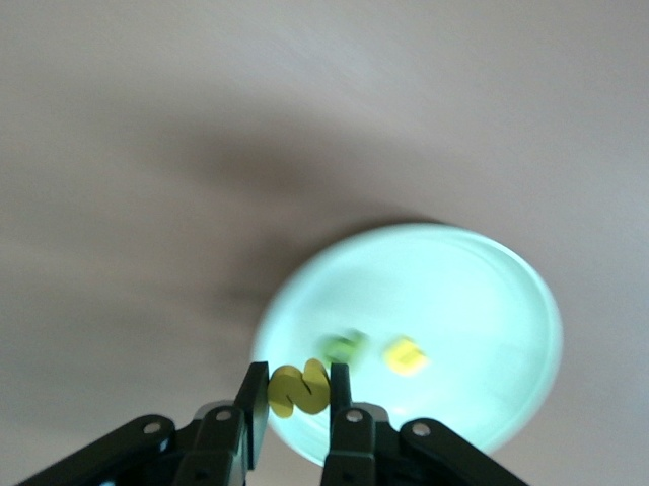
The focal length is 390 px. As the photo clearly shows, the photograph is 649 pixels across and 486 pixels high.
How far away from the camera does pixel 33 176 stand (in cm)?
22.6

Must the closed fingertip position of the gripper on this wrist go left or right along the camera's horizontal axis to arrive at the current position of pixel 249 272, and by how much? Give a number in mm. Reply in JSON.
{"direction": "left", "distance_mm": 39}

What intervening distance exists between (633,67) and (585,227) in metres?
0.098

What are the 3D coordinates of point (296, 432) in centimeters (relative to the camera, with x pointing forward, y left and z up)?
(28.0, 2.2, -13.5)

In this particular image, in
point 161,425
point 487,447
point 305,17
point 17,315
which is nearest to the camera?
point 161,425

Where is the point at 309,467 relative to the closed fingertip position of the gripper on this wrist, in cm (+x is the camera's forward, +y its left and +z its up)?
(15.4, 0.3, -12.2)

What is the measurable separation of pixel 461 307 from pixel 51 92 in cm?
28.0

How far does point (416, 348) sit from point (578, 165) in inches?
6.29

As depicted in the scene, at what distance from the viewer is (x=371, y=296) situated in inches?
10.29

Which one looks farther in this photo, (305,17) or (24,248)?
(24,248)

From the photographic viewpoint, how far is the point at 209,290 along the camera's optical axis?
258mm

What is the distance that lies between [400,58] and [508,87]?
2.63 inches

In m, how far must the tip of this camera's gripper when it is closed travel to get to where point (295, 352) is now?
0.107

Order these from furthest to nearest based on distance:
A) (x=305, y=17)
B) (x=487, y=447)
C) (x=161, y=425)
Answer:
(x=487, y=447) > (x=305, y=17) > (x=161, y=425)

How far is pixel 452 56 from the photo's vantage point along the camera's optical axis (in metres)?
0.219

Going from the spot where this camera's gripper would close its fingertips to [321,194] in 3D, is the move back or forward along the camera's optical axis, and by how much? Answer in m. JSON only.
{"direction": "forward", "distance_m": 0.077}

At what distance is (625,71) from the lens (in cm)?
22.8

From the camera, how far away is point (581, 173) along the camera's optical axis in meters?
0.248

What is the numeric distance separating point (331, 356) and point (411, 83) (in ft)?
0.602

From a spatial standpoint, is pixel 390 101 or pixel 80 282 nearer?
pixel 390 101

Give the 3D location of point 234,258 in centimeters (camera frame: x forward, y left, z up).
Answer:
(25.1, 5.9, -0.9)

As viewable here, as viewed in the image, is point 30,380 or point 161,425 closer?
point 161,425

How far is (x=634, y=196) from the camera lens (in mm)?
255

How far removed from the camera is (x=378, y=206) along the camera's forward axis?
0.807 ft

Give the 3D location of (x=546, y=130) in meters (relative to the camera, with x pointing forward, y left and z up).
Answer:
(0.236, -0.133, 0.070)

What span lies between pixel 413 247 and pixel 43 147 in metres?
0.225

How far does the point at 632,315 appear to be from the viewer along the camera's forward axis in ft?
0.942
